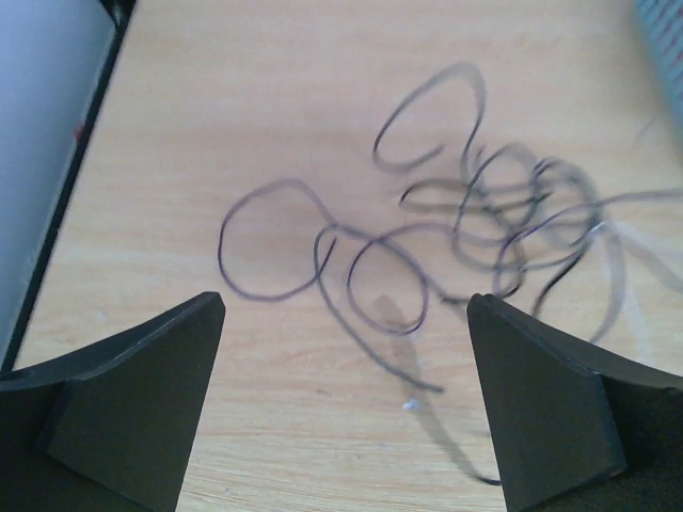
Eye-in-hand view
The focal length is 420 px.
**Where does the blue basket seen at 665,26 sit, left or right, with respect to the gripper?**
right

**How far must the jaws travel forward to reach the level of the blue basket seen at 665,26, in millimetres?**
270 mm

